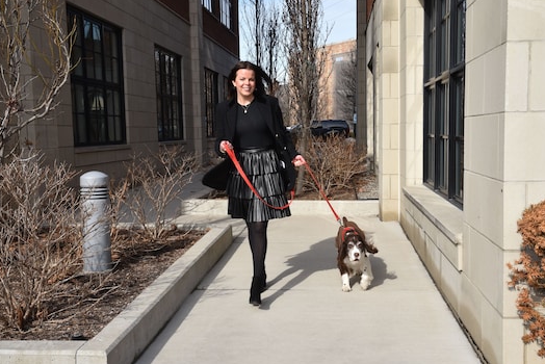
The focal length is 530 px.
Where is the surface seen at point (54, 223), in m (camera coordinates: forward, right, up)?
(4.55, -1.82, -0.34)

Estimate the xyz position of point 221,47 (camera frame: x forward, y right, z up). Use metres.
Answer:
(23.19, -2.22, 5.82)

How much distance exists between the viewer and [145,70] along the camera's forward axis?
13.9 meters

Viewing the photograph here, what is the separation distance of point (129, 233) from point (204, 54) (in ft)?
48.9

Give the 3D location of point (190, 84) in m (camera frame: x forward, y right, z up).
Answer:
(18.20, -2.76, 3.29)

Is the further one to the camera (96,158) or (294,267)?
(96,158)

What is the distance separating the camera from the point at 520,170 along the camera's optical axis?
284cm

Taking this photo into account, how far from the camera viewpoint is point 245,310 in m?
4.47

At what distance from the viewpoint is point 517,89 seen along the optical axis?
9.21ft

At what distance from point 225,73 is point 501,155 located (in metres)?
22.2

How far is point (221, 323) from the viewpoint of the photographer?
13.7ft

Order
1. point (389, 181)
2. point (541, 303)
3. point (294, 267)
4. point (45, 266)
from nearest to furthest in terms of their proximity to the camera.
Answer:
point (541, 303), point (45, 266), point (294, 267), point (389, 181)

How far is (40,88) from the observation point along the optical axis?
905 centimetres

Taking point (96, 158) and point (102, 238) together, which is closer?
point (102, 238)

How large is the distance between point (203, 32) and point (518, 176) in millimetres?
18354

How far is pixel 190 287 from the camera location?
4.92m

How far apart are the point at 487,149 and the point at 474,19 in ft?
2.98

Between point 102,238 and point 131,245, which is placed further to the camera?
point 131,245

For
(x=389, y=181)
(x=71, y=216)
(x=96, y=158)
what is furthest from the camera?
(x=96, y=158)

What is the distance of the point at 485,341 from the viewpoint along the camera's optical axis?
10.8 feet

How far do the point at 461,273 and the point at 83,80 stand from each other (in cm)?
905

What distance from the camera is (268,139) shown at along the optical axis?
15.0ft

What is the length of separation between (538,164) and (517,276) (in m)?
0.61
